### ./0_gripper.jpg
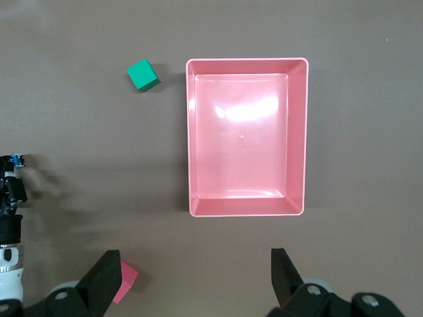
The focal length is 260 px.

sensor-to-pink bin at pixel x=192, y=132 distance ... 555mm
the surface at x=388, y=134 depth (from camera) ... 613mm
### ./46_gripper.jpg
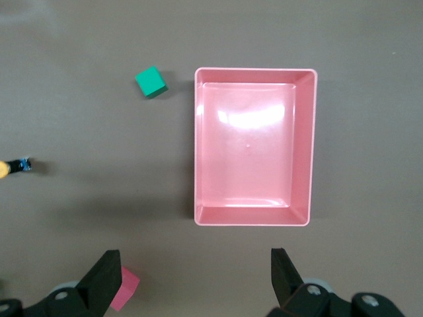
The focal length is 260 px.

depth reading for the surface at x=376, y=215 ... 633mm
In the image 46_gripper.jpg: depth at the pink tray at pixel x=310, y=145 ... 529mm
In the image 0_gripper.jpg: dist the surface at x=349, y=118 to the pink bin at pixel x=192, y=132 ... 379mm
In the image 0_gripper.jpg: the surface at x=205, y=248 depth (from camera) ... 652mm
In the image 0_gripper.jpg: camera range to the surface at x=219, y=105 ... 605mm
